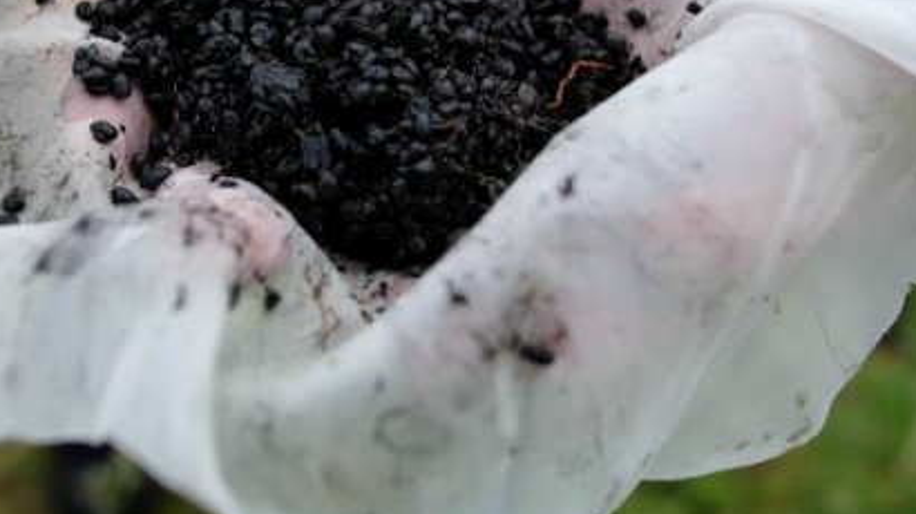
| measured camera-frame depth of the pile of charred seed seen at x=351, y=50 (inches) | 10.4 |
